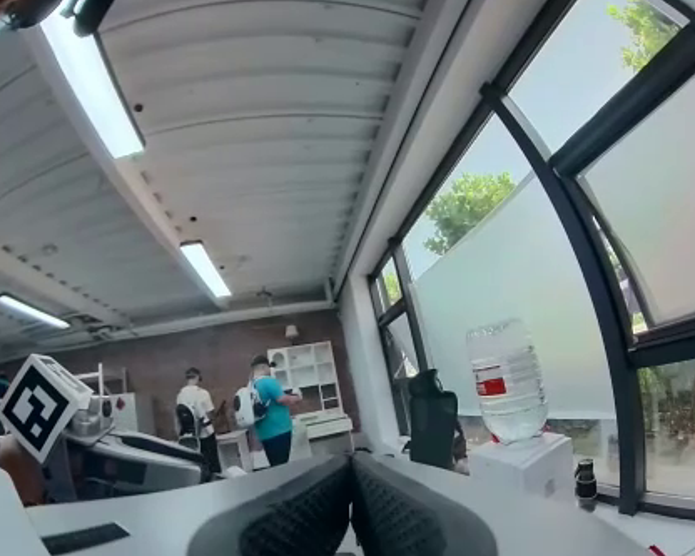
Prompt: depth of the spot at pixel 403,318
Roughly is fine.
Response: 130 in

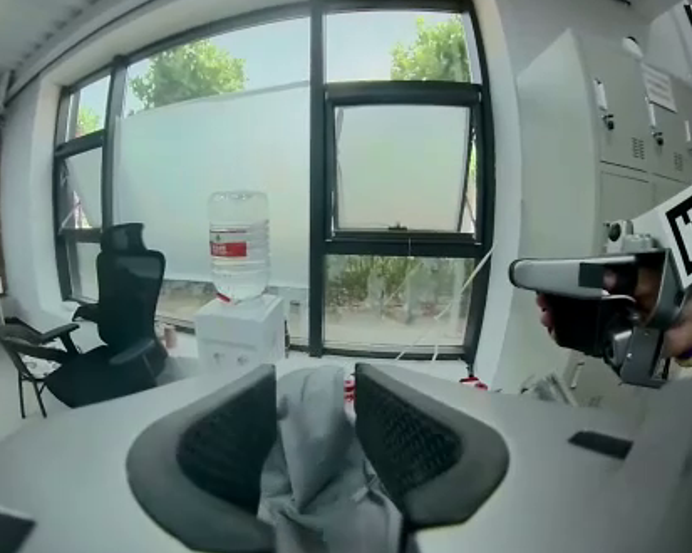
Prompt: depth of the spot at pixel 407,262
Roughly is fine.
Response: 65 in

